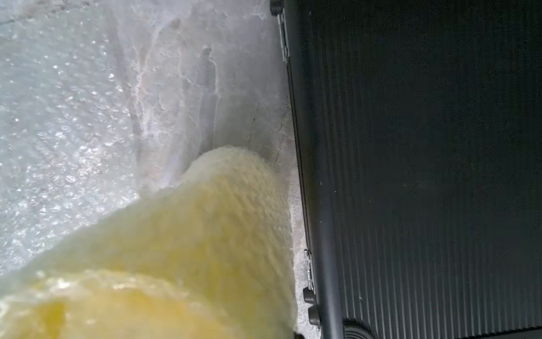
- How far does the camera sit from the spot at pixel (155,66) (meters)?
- 0.247 m
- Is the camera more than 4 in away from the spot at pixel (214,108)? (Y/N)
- Y
